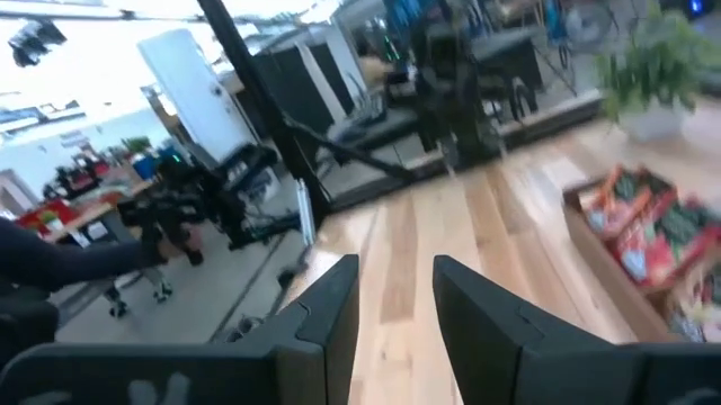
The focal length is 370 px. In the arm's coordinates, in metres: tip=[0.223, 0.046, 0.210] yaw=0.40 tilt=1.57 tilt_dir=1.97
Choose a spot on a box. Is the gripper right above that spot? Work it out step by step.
Box: pixel (639, 304)
Spot straight below the gripper: below the picture
Error right in the picture ≈ 0.139 m
Error up in the picture ≈ 0.128 m
Picture right, in the arm's axes = (cos(yaw), sin(yaw)) = (cos(0.40), sin(0.40)) = (0.921, 0.389)
Picture up, in the arm's axes = (-sin(yaw), cos(yaw)) = (-0.389, 0.921)
Move = error right × picture right + error up × picture up = 0.139 × (0.921, 0.389) + 0.128 × (-0.389, 0.921) = (0.078, 0.172) m
Target = tip + move = (0.223, 0.046) + (0.078, 0.172) = (0.301, 0.218) m
Distance to move = √(0.078² + 0.172²) = 0.189 m
Lined up (within 0.02 m)? 0.189 ≥ 0.02, so no
